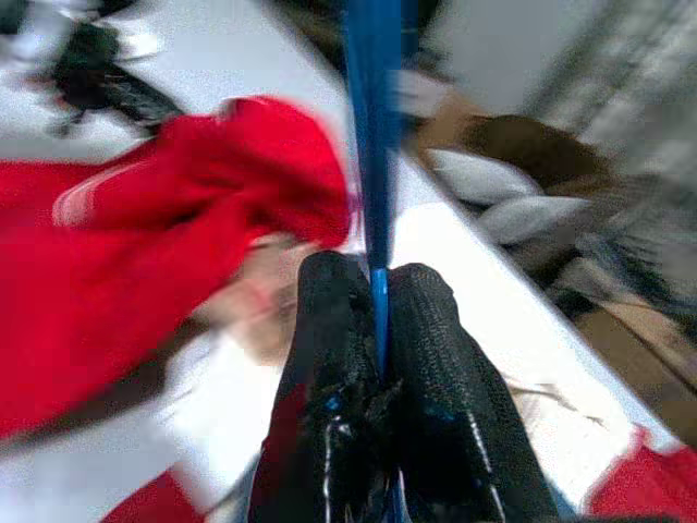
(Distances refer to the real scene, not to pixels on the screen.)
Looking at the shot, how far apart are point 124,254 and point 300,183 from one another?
0.112m

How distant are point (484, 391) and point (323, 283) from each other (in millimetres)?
32

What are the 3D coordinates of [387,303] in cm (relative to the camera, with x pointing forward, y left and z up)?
(7.9, -0.7, -0.8)

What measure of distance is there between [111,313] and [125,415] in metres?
0.054

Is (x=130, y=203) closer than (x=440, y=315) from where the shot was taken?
No

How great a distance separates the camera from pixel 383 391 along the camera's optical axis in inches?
2.54

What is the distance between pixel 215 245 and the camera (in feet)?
0.808

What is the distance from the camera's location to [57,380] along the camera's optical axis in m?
0.220

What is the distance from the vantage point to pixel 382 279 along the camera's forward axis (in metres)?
0.081

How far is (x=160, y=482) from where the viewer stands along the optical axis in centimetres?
21.1

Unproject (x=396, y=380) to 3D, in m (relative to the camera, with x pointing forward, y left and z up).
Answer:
(0.066, -0.007, -0.019)

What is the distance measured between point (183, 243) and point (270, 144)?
0.272 feet

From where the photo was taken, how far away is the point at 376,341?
7.1 centimetres

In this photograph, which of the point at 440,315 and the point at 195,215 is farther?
the point at 195,215

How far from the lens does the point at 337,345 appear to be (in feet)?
0.208

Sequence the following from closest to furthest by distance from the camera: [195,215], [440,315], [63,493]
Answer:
[440,315] < [63,493] < [195,215]

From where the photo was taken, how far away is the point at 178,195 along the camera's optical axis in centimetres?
26.5

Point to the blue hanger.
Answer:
(370, 131)
